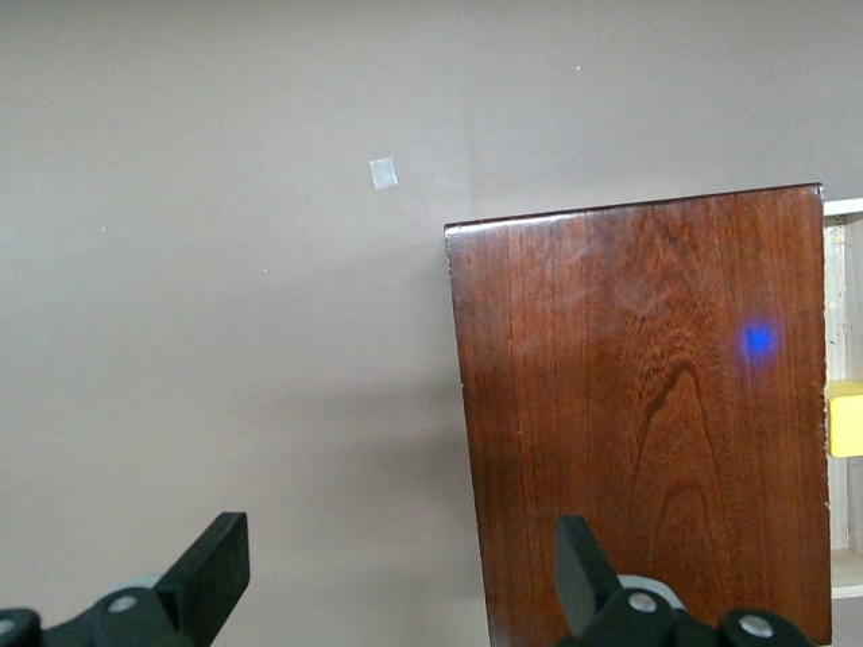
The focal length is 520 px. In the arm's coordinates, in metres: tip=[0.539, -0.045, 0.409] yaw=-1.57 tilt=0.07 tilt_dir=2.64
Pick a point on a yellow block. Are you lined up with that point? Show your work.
Yellow block: at (843, 394)
Going straight down, the gripper lands at: (439, 329)
Error right in the image ≈ 0.329 m
Error up in the image ≈ -0.034 m
Image right, in the arm's axes = (cos(yaw), sin(yaw)) = (cos(-1.57), sin(-1.57)) = (0.001, -1.000)
Image up, in the arm's axes = (-sin(yaw), cos(yaw)) = (1.000, 0.001)
Move = error right × image right + error up × image up = 0.329 × (0.001, -1.000) + (-0.034) × (1.000, 0.001) = (-0.034, -0.329) m
New position = tip + move = (0.539, -0.045) + (-0.034, -0.329) = (0.505, -0.374) m
Distance to move = √((-0.034)² + (-0.329)²) = 0.331 m
Lined up (within 0.02 m)? 0.331 ≥ 0.02, so no
